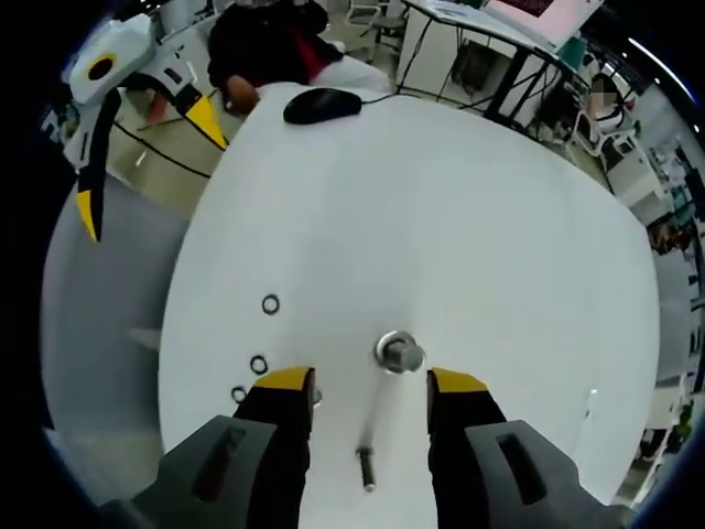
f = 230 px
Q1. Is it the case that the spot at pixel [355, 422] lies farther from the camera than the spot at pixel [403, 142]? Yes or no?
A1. no

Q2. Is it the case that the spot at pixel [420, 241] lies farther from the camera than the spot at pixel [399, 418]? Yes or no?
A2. yes

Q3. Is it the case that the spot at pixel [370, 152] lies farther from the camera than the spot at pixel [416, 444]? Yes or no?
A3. yes

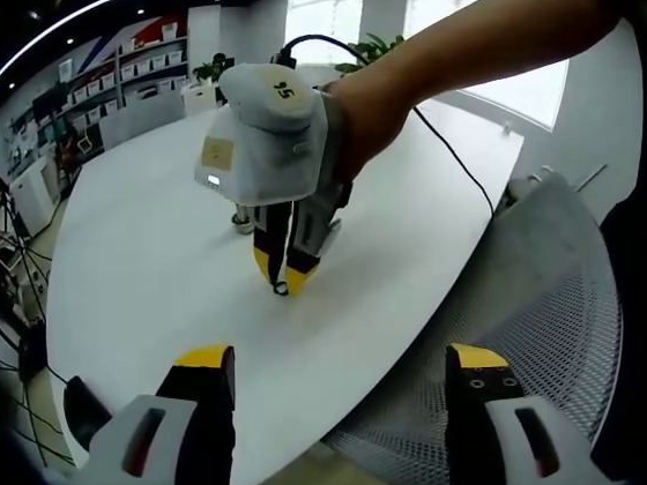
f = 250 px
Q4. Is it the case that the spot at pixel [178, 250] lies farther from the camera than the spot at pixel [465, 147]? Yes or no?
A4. no

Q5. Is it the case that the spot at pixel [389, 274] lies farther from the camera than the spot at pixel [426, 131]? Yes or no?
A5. no

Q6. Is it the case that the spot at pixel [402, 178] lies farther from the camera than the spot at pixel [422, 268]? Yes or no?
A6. yes

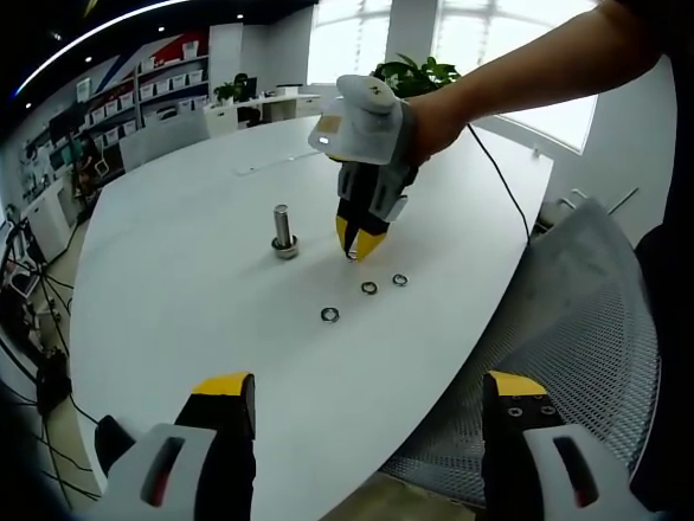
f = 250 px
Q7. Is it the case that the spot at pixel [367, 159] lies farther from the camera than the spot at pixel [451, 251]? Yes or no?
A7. no

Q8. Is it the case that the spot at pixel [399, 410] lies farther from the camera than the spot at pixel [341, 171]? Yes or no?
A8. no

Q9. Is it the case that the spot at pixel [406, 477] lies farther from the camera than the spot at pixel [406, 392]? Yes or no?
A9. no

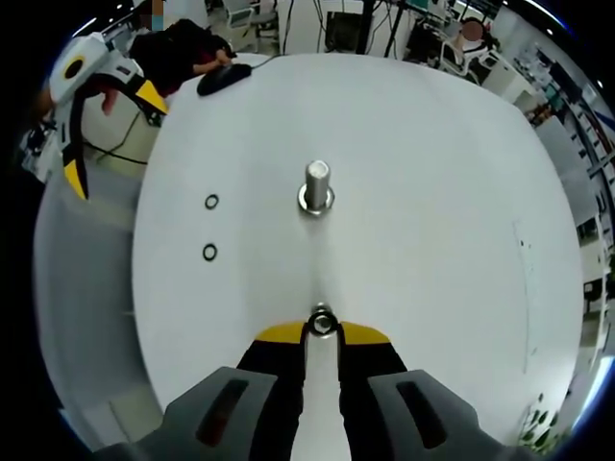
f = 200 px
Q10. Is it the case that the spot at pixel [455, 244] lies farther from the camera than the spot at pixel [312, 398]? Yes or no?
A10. yes

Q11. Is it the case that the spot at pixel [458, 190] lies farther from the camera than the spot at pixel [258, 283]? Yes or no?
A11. yes

